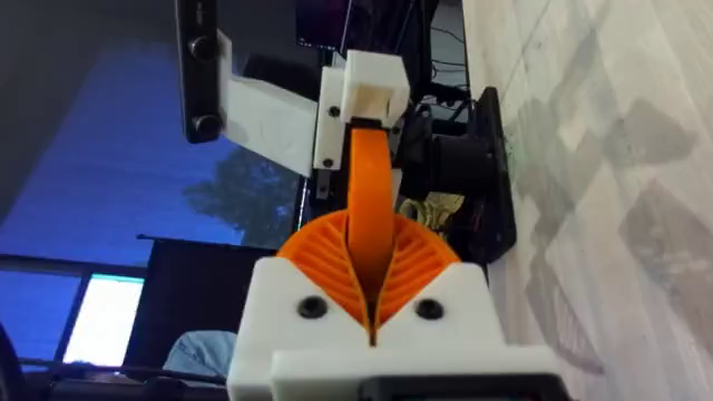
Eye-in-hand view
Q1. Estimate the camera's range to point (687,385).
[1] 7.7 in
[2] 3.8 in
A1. 1

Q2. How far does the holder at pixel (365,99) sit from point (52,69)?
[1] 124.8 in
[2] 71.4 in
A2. 1

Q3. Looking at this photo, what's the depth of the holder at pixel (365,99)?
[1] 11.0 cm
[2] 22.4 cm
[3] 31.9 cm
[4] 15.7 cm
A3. 2

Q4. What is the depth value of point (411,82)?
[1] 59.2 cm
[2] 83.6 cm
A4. 2

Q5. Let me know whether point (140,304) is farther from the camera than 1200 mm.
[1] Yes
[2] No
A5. 1

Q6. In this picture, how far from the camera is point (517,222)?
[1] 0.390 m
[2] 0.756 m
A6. 1

